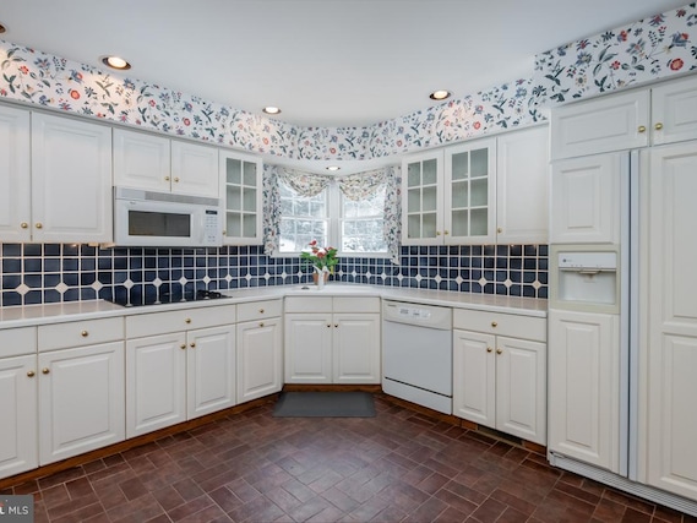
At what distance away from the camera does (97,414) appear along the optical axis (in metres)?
2.23

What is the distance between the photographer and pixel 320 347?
330cm

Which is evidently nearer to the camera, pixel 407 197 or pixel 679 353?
pixel 679 353

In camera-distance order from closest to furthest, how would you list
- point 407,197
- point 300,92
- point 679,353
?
point 679,353, point 300,92, point 407,197

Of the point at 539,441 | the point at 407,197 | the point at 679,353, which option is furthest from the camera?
the point at 407,197

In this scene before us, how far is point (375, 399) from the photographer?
3.23 metres

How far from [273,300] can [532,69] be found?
2.59 metres

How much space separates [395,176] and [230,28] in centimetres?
211

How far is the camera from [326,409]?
2977mm

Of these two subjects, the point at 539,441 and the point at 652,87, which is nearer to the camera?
the point at 652,87

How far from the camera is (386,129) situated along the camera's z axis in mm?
3520

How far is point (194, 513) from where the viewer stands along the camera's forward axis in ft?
5.87

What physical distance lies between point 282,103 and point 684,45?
2515mm

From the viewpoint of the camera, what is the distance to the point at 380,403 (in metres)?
3.16

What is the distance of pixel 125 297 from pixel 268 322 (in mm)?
1123

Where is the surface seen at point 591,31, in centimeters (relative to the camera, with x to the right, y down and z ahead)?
(134, -127, 207)

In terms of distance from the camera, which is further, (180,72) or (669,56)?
(180,72)

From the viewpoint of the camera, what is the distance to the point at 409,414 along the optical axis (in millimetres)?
2967

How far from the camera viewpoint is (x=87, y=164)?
94.0 inches

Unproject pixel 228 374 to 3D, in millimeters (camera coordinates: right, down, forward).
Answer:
(-943, 882, 2870)

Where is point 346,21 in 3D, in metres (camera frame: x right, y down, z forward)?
(-0.01, -1.27, 1.96)

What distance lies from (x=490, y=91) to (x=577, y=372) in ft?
6.74

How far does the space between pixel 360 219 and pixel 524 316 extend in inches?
87.0
